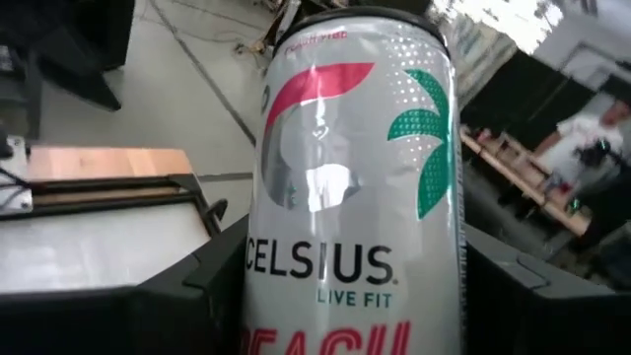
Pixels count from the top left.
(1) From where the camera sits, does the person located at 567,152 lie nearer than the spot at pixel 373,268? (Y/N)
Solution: N
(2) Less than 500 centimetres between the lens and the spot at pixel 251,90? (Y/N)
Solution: Y
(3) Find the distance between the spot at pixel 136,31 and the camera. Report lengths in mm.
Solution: roughly 3048 millimetres
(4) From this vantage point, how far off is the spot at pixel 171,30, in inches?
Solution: roughly 135.5 inches
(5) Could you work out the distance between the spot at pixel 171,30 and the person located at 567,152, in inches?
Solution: roughly 155.8 inches
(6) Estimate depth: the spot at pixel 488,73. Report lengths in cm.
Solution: roughly 373.2 centimetres
